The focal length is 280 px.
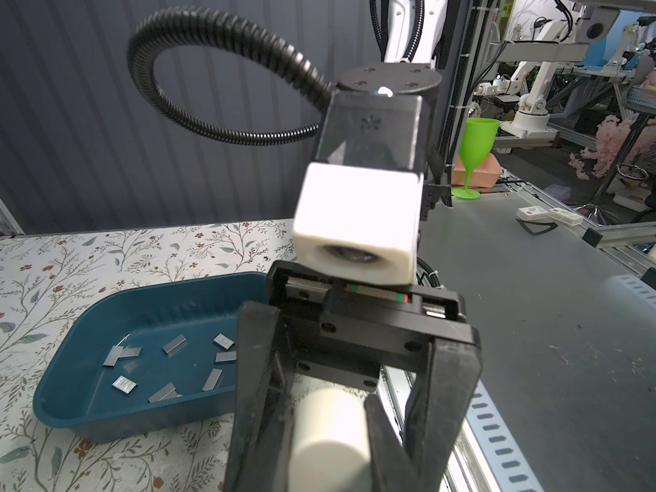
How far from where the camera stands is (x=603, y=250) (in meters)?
0.557

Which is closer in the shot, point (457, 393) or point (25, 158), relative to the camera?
point (457, 393)

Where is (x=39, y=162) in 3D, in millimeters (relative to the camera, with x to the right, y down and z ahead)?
(-591, -160, 581)

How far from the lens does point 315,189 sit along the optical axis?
7.6 centimetres

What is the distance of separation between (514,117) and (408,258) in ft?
4.824

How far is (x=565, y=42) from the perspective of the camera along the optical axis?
0.580 metres

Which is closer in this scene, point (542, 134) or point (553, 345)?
point (553, 345)

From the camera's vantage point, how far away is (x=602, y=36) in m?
0.575

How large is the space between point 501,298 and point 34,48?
87.2 cm

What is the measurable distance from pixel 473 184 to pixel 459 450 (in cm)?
64.8

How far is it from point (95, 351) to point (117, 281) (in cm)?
16.8

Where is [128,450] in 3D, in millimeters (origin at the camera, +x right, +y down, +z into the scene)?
(-205, 196, 289)

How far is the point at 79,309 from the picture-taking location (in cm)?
43.3

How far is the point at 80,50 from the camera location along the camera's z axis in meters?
0.492

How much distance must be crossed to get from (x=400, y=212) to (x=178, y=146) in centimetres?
65.2

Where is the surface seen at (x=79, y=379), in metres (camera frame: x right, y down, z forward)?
(-0.277, 0.139, 0.314)

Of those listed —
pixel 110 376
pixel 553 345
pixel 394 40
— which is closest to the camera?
pixel 394 40

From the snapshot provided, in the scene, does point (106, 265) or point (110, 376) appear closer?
point (110, 376)

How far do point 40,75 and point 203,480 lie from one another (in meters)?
0.672

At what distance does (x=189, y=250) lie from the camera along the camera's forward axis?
1.806 feet

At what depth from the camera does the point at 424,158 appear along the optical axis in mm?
75

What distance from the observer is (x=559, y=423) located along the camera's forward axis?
31.2 centimetres

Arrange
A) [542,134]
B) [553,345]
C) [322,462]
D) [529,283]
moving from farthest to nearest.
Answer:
1. [542,134]
2. [529,283]
3. [553,345]
4. [322,462]
